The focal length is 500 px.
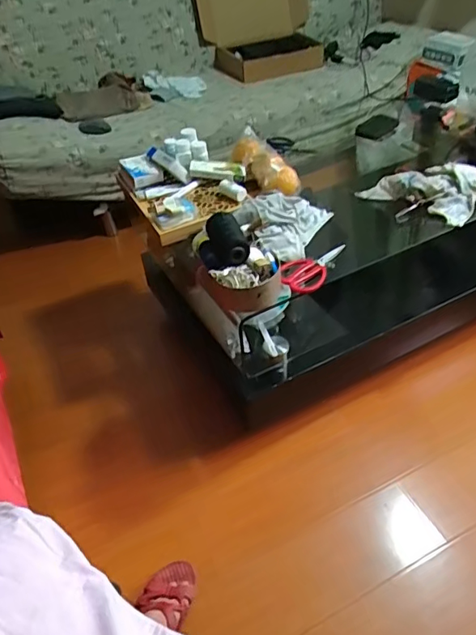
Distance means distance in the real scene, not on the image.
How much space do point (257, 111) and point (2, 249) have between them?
3.754 feet

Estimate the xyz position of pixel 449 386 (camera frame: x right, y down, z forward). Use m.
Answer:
(0.562, 0.184, 1.330)

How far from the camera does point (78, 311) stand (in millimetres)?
1588

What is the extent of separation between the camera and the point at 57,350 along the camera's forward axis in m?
1.443

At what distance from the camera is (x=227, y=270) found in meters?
0.885

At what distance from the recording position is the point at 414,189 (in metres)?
1.144

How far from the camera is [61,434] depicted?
4.078 ft

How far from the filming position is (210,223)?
3.101 feet

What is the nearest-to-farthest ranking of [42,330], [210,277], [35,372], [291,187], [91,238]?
[210,277], [291,187], [35,372], [42,330], [91,238]

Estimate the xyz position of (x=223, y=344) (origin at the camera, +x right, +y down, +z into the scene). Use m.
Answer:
(-0.029, 0.056, 1.028)

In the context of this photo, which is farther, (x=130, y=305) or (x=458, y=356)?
(x=130, y=305)

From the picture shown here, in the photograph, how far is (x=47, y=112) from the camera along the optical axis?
1.881m

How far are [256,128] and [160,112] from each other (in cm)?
40.0

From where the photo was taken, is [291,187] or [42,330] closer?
[291,187]

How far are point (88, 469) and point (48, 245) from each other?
3.585ft

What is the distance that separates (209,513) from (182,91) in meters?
1.825

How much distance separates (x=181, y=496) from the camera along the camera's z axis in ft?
3.613

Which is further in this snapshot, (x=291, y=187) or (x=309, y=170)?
(x=309, y=170)

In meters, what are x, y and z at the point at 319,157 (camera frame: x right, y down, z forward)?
(0.373, -0.734, 2.297)

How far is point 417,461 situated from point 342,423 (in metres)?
0.189

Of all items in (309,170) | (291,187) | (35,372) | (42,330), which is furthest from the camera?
(309,170)

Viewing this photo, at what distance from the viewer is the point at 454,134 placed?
1.477 m

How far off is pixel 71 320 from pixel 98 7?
1.531 metres
